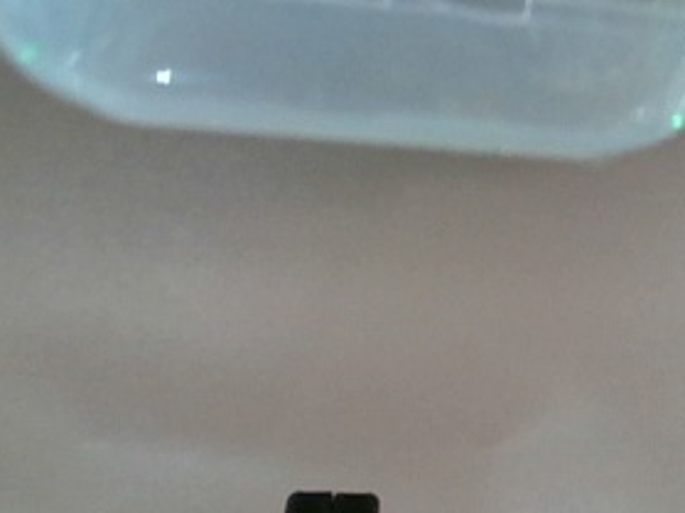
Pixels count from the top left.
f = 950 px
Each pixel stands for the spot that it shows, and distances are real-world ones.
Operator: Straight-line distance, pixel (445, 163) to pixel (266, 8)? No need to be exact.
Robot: approximately 18 cm
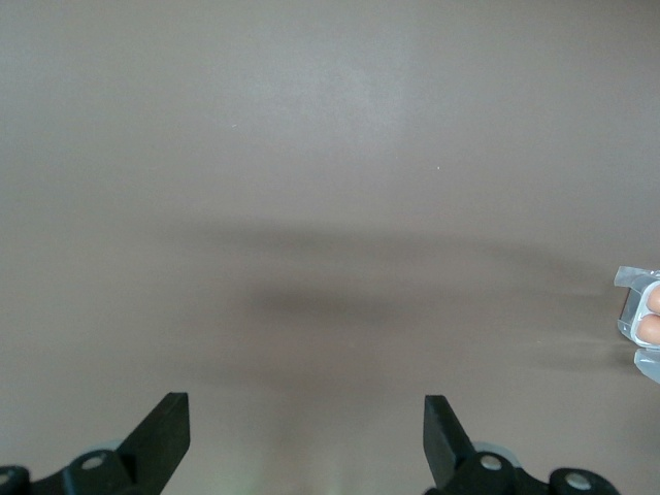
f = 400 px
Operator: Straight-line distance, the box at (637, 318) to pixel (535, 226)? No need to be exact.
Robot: approximately 20 cm
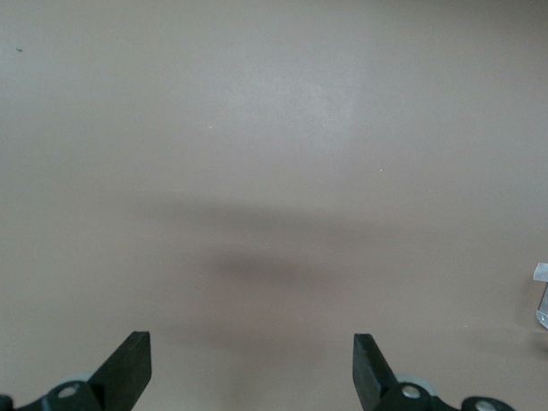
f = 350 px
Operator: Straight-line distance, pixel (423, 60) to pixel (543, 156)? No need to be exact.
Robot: approximately 24 cm
